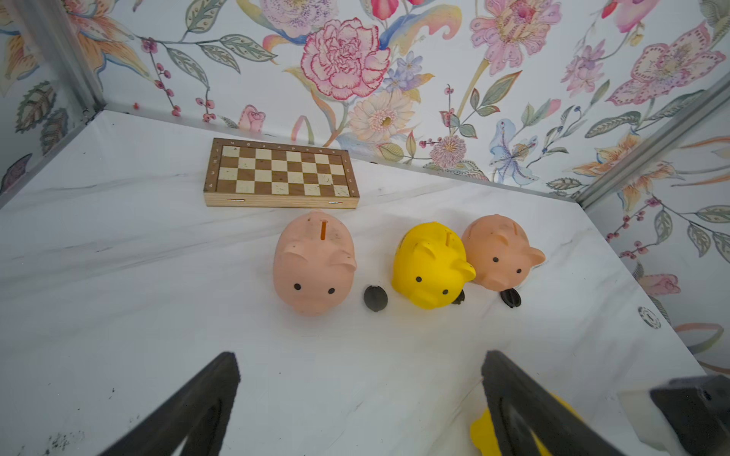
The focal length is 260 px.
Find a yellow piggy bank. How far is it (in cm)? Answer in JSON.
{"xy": [432, 269], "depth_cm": 31.8}
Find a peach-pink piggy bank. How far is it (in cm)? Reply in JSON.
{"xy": [315, 265], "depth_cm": 26.7}
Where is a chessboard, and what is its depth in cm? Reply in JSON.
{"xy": [259, 174], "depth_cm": 41.0}
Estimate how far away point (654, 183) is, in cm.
61.9
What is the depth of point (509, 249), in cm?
36.7
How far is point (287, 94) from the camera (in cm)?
49.8
